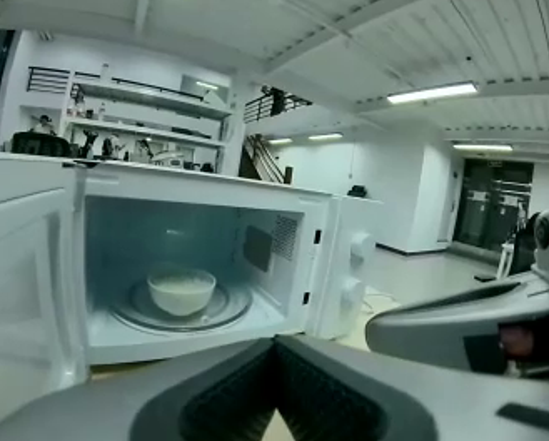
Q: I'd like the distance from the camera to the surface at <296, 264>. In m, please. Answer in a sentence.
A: From the viewpoint of this photo, the surface at <296, 264> is 0.39m away.
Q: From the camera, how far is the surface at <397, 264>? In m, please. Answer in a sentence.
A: Along the camera's viewing axis, the surface at <397, 264> is 4.07m out.
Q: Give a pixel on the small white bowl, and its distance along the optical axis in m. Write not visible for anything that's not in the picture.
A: <182, 288>, 0.34m
